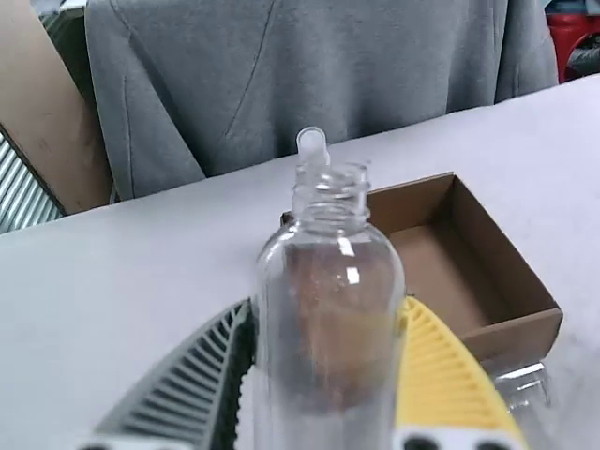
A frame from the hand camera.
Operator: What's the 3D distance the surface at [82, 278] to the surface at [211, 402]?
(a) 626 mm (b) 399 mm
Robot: (b)
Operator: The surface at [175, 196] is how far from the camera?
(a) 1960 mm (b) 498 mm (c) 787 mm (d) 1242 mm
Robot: (b)
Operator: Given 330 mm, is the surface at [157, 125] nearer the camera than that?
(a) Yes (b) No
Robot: (b)
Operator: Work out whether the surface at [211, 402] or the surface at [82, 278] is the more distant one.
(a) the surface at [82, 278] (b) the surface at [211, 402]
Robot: (a)
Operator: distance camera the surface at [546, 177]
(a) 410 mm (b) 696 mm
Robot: (a)
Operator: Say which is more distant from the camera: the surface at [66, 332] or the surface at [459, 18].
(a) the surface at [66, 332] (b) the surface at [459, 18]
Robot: (b)
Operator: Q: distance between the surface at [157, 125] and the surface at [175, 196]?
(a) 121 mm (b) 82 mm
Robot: (b)
